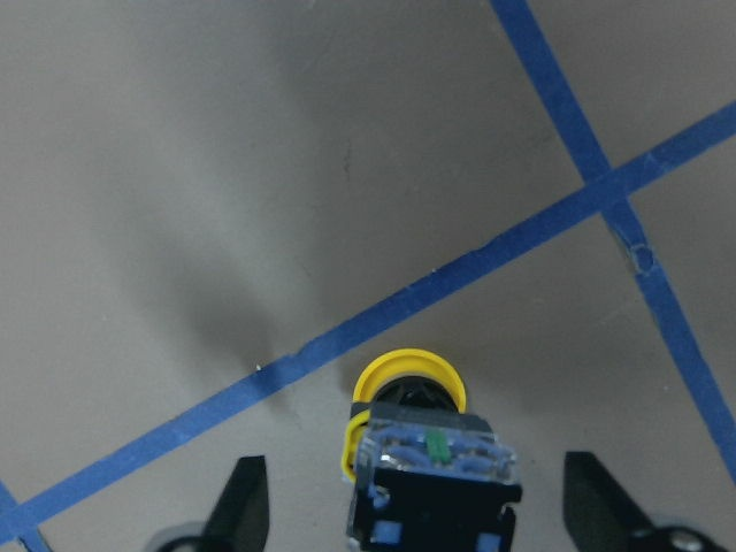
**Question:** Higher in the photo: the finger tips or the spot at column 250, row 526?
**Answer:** the finger tips

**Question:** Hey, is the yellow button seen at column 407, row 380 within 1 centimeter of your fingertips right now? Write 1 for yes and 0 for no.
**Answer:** 0

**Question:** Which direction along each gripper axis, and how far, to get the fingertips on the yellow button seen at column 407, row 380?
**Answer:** 1 mm to the left, 24 mm up, 10 mm forward

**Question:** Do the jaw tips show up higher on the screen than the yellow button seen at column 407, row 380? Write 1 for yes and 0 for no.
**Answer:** 0

